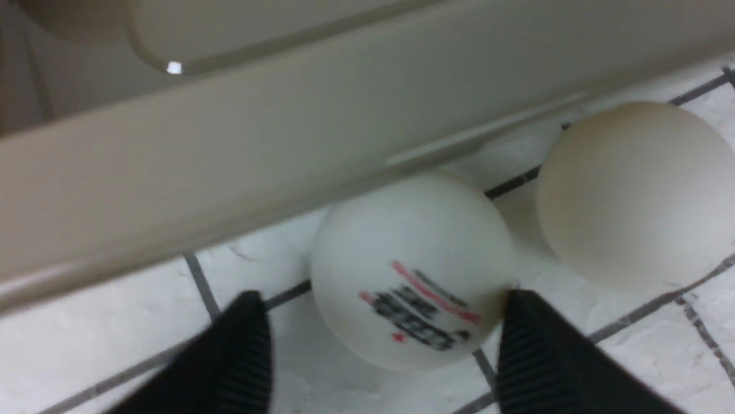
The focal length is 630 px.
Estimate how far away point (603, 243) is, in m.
0.12
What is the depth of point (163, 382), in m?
0.08
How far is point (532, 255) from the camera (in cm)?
15.0
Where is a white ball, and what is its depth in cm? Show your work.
Pixel: (642, 184)
Endpoints: (628, 290), (655, 103)
Span in the image = √((655 - 628)² + (290 - 103)²) = 189 px
Actual span ≈ 4.0 cm
Depth = focal length · actual span / span in the image = 630 · 4.0 / 189 = 13.3 cm
